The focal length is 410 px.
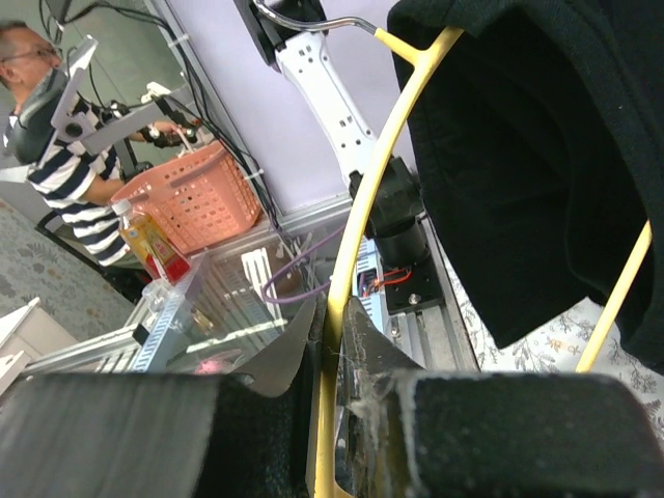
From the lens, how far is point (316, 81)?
0.492 metres

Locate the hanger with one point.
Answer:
(385, 143)

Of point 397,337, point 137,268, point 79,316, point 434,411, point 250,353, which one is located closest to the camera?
point 434,411

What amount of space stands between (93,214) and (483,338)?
4.475 ft

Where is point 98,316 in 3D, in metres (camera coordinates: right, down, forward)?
(-1.299, 0.345, 2.194)

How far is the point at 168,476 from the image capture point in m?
0.030

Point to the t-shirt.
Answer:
(540,156)

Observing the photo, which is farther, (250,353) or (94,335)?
(94,335)

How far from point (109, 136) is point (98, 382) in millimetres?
799

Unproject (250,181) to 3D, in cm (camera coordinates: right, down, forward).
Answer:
(-17.5, -14.9, 83.0)

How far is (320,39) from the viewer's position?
0.497 metres

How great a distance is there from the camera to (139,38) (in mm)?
2143

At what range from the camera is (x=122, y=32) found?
2.120 meters

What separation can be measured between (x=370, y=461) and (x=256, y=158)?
0.813 meters

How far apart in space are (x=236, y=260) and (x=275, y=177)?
7.56 inches

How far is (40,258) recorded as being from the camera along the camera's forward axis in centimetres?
204.0

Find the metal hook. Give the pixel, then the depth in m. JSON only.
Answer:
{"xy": [308, 25], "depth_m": 0.491}

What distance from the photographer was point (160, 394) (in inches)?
1.32

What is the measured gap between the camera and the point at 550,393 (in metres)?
0.033
